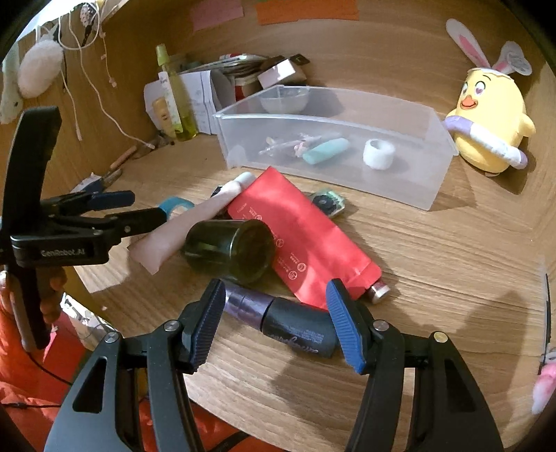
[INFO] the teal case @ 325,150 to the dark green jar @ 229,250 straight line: 14.0 cm.
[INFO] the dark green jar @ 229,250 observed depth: 11.7 cm.
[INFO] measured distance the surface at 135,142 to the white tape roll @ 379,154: 51.4 cm.
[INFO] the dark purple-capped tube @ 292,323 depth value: 10.8 cm.
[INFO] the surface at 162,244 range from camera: 14.1 cm.
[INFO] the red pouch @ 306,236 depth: 14.9 cm.
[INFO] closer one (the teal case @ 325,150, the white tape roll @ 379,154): The white tape roll.
